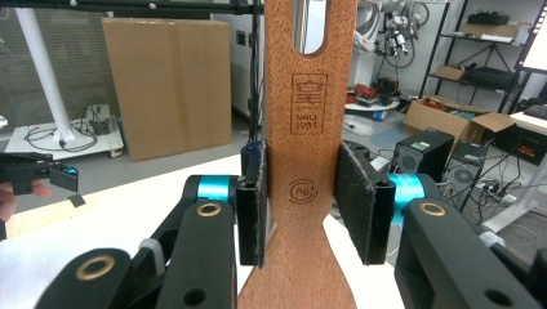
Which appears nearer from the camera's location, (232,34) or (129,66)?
(129,66)

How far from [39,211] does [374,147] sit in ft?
7.05

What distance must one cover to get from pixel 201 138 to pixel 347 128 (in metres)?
1.31

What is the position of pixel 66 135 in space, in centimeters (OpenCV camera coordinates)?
(-149.2, -13.3, 200.7)

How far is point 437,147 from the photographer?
1.52 m

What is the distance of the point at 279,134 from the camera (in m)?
0.09

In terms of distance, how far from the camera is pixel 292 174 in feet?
0.30

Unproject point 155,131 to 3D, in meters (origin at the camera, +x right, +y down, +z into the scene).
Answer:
(-0.821, -0.155, 1.952)

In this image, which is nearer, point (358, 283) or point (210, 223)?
point (210, 223)

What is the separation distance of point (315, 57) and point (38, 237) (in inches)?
24.51

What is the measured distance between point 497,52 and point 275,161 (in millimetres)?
3141

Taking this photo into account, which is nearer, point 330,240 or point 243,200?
point 243,200

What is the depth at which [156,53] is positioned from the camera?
174.2 cm

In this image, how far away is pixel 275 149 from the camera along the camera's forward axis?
0.09 m

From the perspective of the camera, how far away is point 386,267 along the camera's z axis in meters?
0.47

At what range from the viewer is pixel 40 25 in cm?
202.5

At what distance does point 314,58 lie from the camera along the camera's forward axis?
0.08m
